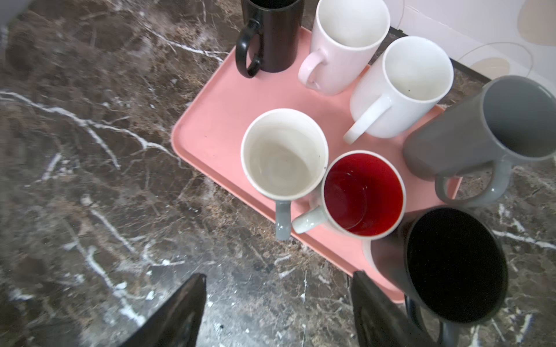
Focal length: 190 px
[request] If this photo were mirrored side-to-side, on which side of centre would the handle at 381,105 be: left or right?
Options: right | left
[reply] left
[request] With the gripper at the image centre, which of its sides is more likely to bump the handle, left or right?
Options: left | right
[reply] right
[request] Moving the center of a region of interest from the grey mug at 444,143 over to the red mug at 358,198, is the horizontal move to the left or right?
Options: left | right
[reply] left
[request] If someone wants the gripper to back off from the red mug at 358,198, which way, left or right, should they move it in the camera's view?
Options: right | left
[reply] left
